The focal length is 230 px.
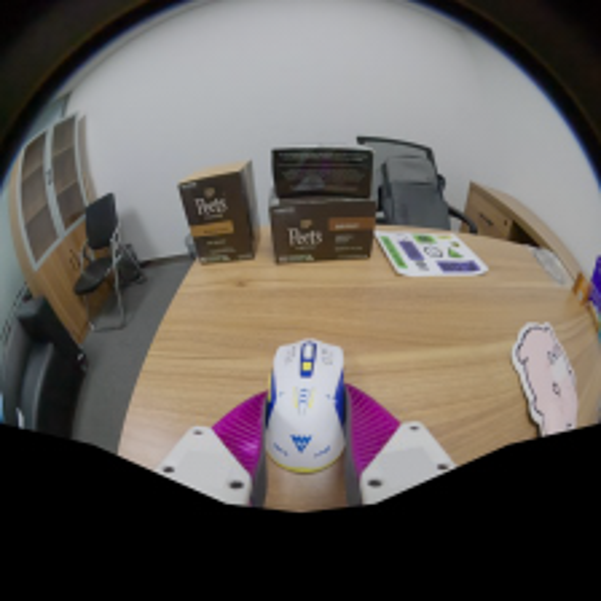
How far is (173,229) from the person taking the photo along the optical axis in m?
1.663

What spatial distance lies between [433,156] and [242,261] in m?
1.178

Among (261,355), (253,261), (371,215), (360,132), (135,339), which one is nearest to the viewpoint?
(261,355)

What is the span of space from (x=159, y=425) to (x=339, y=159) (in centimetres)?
37.4

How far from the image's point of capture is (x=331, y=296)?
304 mm

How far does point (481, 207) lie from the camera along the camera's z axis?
0.930 metres

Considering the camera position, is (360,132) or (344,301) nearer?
(344,301)

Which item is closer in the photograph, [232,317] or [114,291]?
[232,317]

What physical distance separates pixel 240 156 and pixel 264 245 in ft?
4.218

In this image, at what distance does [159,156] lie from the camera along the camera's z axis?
4.063 feet

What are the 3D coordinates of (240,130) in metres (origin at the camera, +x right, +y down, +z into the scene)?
(-0.393, -1.097, 1.183)

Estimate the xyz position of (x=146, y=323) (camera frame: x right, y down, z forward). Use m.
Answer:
(-1.113, 0.169, 1.417)

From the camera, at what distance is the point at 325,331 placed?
0.862ft

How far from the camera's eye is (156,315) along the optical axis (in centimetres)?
147.0

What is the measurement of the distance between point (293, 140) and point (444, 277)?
1.370m

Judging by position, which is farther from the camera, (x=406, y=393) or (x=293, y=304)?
(x=293, y=304)

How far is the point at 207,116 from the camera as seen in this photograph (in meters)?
1.086

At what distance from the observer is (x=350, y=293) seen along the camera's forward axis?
0.307 m

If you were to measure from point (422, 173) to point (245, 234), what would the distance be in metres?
0.990

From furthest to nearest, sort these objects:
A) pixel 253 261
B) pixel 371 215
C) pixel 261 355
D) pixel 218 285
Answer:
pixel 253 261, pixel 218 285, pixel 371 215, pixel 261 355

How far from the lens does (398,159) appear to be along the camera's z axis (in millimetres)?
878

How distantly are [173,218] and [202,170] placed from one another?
1620mm

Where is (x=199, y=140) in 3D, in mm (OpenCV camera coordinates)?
(-686, -1079, 1205)
